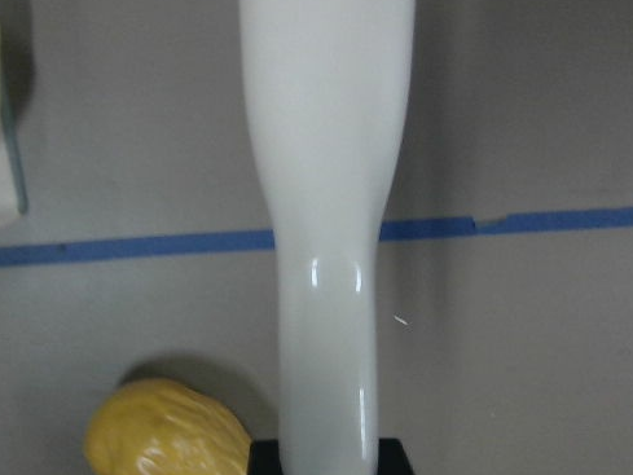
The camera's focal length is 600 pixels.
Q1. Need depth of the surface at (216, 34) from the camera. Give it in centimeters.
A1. Roughly 25.9 cm from the viewpoint.

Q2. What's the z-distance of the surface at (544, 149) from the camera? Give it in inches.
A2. Approximately 11.3 in.

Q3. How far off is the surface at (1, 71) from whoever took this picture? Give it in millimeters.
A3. 251 mm.

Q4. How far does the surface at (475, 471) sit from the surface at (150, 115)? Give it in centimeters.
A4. Around 24.3 cm, point to point.

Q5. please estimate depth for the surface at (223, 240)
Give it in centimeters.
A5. About 27.7 cm from the camera.

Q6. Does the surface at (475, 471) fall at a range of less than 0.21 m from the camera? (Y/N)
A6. N

